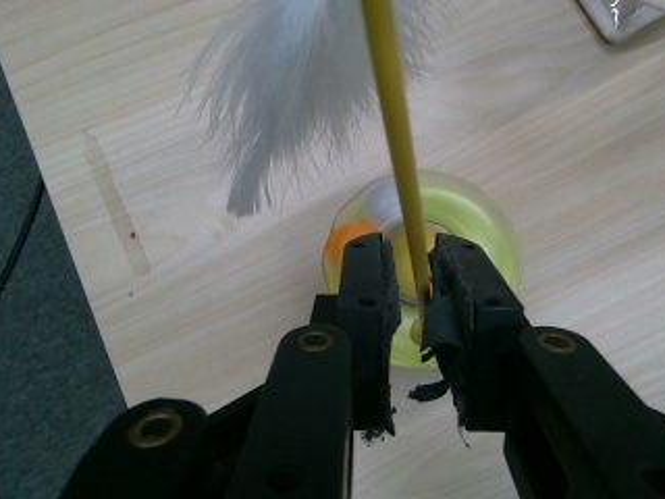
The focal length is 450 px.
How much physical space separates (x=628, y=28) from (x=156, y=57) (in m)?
0.28

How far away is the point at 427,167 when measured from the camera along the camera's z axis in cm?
25.2

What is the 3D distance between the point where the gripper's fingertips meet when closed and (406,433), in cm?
15.3

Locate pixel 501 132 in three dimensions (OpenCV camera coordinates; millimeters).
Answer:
(98, -68, 253)

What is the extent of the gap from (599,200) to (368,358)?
225mm

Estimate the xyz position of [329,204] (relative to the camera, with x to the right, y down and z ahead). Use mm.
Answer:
(-1, -25, 254)

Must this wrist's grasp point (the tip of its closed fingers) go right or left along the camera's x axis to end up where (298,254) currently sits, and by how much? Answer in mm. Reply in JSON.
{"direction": "left", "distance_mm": 37}

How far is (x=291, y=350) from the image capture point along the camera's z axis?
7.1 cm

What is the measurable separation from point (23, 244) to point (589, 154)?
1022 millimetres

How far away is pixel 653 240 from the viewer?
0.786ft

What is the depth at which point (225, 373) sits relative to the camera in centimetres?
24.5

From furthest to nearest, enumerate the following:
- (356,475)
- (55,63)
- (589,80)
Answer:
(55,63)
(589,80)
(356,475)

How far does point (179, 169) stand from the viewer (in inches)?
10.31

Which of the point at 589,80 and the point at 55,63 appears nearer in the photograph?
the point at 589,80

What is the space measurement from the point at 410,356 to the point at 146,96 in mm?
209

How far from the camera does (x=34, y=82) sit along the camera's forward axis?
27.4 centimetres

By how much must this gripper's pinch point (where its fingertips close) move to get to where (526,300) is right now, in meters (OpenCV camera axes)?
(0.088, 0.020, 0.127)

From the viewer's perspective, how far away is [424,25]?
10.34 inches

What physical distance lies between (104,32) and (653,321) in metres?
0.36

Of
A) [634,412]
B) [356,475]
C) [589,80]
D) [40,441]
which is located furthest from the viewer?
[40,441]

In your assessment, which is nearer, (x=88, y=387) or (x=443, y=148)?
(x=443, y=148)

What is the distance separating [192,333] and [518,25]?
0.26 meters

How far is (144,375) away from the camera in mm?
247

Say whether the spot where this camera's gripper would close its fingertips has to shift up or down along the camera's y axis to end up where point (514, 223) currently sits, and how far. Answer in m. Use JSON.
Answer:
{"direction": "up", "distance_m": 0.022}

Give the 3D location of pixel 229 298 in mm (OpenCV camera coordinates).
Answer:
(-55, 26, 250)

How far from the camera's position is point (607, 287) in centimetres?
23.8

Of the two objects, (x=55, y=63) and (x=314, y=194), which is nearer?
(x=314, y=194)
